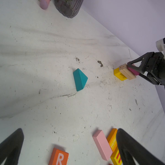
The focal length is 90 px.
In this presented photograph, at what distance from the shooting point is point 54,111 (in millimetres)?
211

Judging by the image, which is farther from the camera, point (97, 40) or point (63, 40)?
point (97, 40)

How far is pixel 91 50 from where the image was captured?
39.3 cm

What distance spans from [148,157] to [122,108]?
34.7 centimetres

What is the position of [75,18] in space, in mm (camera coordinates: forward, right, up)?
(397, -32, 257)

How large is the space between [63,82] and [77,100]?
6.2cm

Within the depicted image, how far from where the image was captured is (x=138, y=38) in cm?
66.4

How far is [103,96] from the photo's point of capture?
0.343 metres

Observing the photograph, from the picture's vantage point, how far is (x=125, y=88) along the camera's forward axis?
46.4 centimetres

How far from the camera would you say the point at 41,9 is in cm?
29.2

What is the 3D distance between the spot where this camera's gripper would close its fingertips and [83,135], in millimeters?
166

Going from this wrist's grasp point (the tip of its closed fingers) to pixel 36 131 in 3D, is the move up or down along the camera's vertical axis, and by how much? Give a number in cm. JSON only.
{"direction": "down", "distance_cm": 4.1}

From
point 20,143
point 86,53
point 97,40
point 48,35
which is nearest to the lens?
point 20,143

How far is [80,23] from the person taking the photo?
1.350 ft

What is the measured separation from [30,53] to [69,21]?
0.756ft

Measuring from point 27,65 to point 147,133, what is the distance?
1.755ft

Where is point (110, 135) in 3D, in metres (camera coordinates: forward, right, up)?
(0.291, 0.081, -0.147)

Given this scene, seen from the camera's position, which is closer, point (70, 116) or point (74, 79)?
point (70, 116)

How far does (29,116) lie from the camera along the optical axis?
0.578ft

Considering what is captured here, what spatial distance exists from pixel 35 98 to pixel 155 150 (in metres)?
0.531

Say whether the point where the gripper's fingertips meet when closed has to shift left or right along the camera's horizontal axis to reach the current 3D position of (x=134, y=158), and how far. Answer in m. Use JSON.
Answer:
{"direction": "right", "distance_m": 0.051}

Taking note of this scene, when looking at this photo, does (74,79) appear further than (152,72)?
No

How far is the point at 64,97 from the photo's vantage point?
0.240 metres

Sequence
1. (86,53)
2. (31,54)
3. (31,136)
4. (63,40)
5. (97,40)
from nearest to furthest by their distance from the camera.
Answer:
(31,136) → (31,54) → (63,40) → (86,53) → (97,40)

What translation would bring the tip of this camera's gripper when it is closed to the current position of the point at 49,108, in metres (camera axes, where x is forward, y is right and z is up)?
(0.113, -0.063, -0.006)

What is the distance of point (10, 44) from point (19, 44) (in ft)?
0.061

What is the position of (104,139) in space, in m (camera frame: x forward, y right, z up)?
(0.258, 0.055, -0.143)
